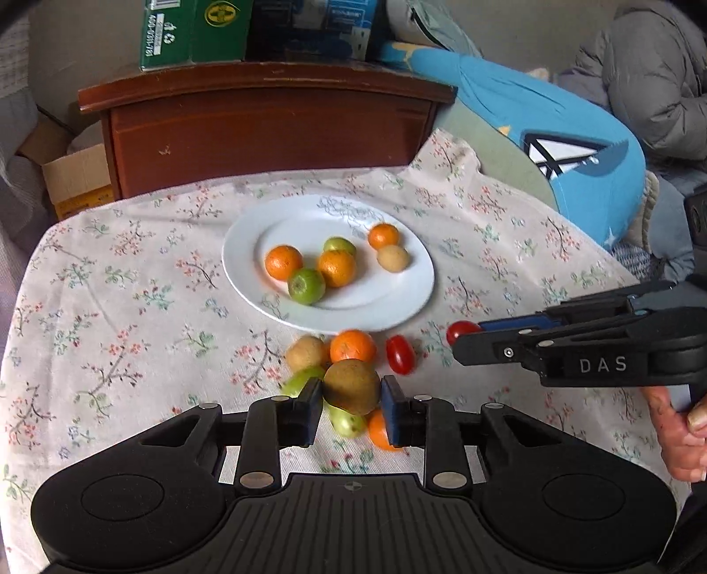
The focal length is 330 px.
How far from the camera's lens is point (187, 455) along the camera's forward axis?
0.063 metres

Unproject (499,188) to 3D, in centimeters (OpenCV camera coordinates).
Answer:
(18.0, -14.7, 36.6)

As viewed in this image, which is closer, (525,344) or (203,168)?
(525,344)

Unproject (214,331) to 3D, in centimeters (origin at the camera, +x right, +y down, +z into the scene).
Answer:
(-11.0, 2.0, 24.0)

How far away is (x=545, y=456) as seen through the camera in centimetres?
6.1

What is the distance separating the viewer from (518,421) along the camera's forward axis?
8.4 cm

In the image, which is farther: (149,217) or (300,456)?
(149,217)

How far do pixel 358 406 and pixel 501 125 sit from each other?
39.6cm

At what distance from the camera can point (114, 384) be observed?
0.188 metres

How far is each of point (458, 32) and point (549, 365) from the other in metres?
0.606

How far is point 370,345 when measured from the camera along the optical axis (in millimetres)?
228

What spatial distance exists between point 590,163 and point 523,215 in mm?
114

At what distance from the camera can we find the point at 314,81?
311 mm

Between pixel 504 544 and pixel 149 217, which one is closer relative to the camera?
pixel 504 544

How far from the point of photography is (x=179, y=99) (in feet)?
0.866

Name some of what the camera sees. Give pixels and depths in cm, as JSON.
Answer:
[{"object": "dark wooden cabinet", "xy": [264, 118], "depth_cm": 33.5}, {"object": "brown kiwi", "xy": [351, 385], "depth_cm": 15.1}, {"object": "red cherry tomato", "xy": [459, 330], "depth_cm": 19.2}, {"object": "blue cushion", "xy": [552, 146], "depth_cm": 30.5}, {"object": "white plate", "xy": [389, 304], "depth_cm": 28.3}]

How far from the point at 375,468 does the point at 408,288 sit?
0.167 meters

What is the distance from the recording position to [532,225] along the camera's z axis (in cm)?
35.7
